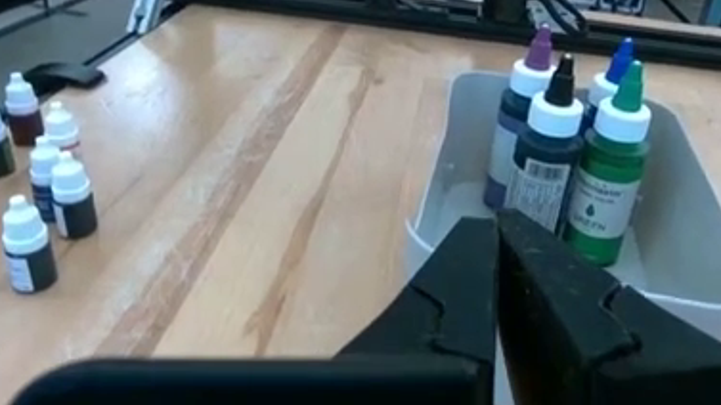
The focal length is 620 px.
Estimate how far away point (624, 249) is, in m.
0.38
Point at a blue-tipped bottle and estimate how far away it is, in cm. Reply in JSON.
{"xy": [607, 81], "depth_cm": 35.9}
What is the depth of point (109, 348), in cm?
27.3
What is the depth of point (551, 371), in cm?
7.1
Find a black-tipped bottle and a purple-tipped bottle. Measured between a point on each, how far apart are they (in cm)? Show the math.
Black-tipped bottle: pixel (551, 142), depth: about 32.3 cm
Purple-tipped bottle: pixel (534, 65), depth: about 35.5 cm
Offset across the image: about 4.3 cm
Depth offset = 35.5 - 32.3 = 3.2 cm
Distance = sqrt(offset across the image^2 + depth offset^2) = sqrt(4.3^2 + 3.2^2) = 5.4 cm
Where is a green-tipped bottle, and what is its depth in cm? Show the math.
Pixel: (607, 180)
Opposite edges: (585, 155), (642, 169)
Size in the image = sqrt((642 - 585)^2 + (169 - 155)^2) = 59 px
True size: about 3.1 cm
Depth = focal length * true size / size in the image = 620 * 3.1 / 59 = 32.6 cm
